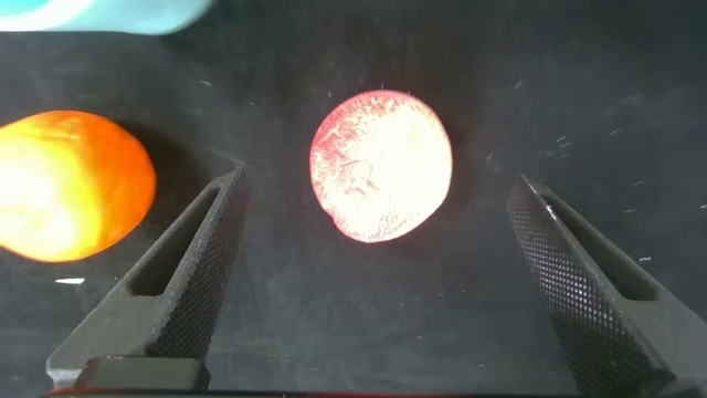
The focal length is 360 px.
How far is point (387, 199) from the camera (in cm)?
15.5
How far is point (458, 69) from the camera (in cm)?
18.7
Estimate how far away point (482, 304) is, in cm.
24.7
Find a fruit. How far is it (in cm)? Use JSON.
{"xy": [77, 171], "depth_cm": 15.8}
